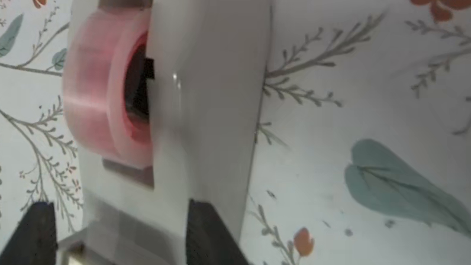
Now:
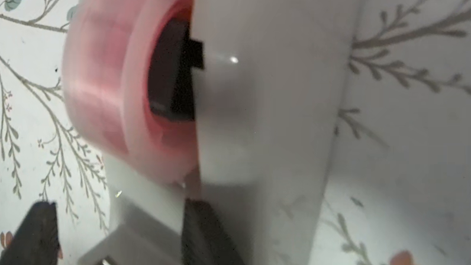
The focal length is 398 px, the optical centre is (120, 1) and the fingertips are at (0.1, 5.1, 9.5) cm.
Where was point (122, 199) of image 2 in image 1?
[96, 199]
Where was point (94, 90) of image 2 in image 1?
[86, 102]
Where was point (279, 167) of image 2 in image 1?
[216, 167]
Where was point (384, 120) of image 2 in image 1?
[287, 129]
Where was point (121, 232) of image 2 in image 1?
[94, 226]
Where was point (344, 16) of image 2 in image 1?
[259, 54]
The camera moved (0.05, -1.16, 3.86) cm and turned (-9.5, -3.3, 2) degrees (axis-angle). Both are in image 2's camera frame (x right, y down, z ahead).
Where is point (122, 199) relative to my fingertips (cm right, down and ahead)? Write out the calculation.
In image 1: (96, 199)
Lens distortion: small
Without the rotation = (96, 199) rotated by (9.5, 3.3, -2) degrees = (125, 122)
Parallax in y = 122 - 199 = -77 px
Pixels from centre = 122 - 1 = 121 px
Depth = (focal length * move down - pixels from centre * move ahead) / parallax = (398 * (-1.16) - 121 * 3.86) / (-77) = (-461.68 - 467.06) / (-77) = -928.74 / (-77) = 12.1 cm
Right of the camera ~ 0.1 cm
Down from the camera ~ 5.6 cm
From the fingertips = (right, down, depth) - fingertips = (0.1, 5.6, 12.1) - (0.1, 5.1, 9.5) = (0.0, 0.5, 2.6) cm
If I closed now, would that point be between the fingertips? no
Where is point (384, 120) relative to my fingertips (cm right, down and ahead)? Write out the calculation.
In image 1: (287, 129)
Lens distortion: small
Without the rotation = (287, 129) rotated by (9.5, 3.3, -2) degrees = (311, 55)
Parallax in x = 311 - 384 = -73 px
Pixels from centre = 311 - 120 = 191 px
Depth = (focal length * move right - pixels from centre * move ahead) / parallax = (398 * 0.05 - 191 * 3.86) / (-73) = (19.9 - 737.26) / (-73) = -717.36 / (-73) = 9.8 cm
Right of the camera ~ 6.5 cm
Down from the camera ~ 2.7 cm
From the fingertips = (right, down, depth) - fingertips = (6.5, 2.7, 9.8) - (0.1, 5.1, 9.5) = (6.4, -2.4, 0.3) cm
If I closed now, would that point be between the fingertips? no
